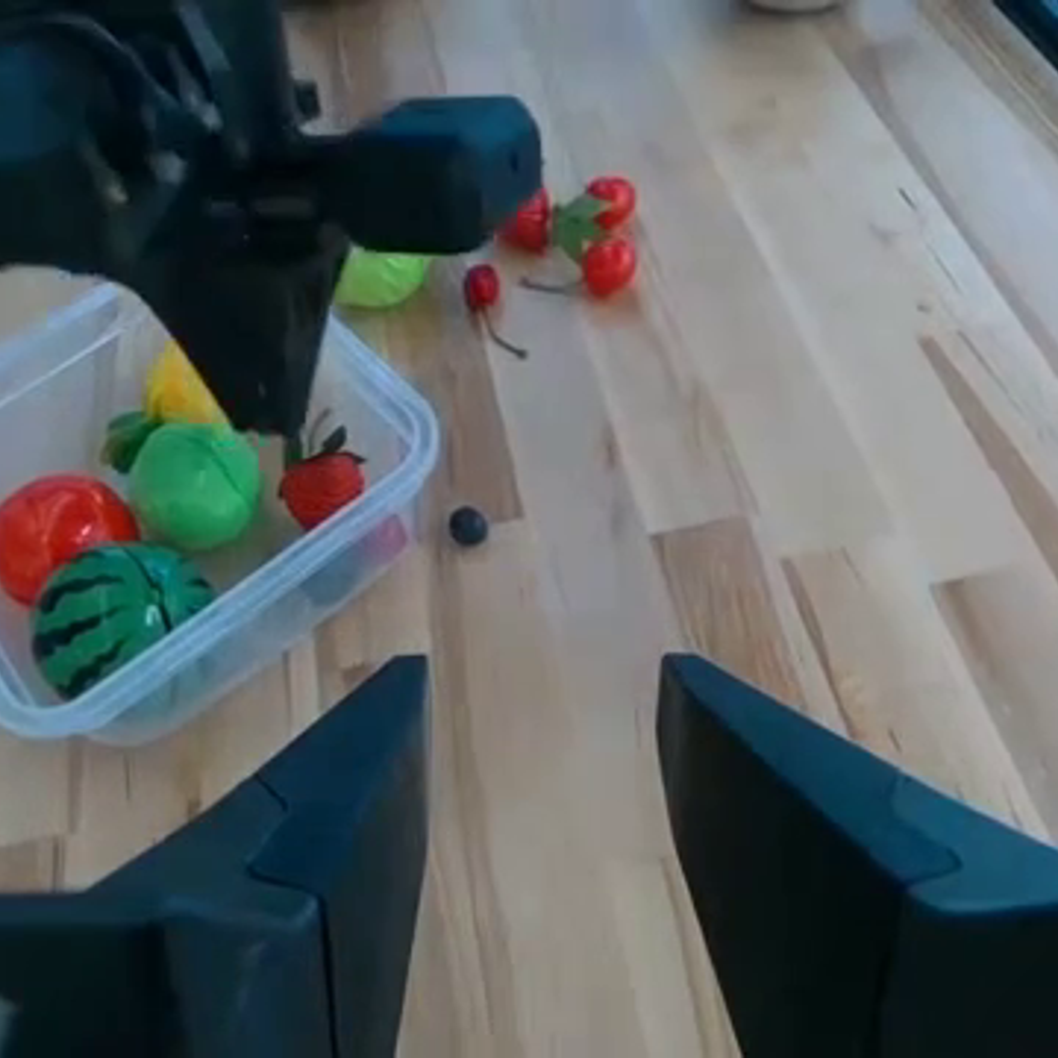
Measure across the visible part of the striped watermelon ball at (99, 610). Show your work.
True size ≈ 5.8 cm
Edge pixels: (36, 655), (178, 555)
Size in the image = sqrt((178 - 36)^2 + (655 - 555)^2) = 174 px
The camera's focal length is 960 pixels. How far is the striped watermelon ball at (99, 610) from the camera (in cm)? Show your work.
Depth = focal length * true size / size in the image = 960 * 5.8 / 174 = 32.0 cm
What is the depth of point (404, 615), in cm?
36.9
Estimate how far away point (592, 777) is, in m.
0.325
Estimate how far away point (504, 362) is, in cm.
43.6
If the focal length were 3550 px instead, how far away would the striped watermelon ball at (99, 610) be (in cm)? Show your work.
Depth = focal length * true size / size in the image = 3550 * 5.8 / 174 = 118.3 cm
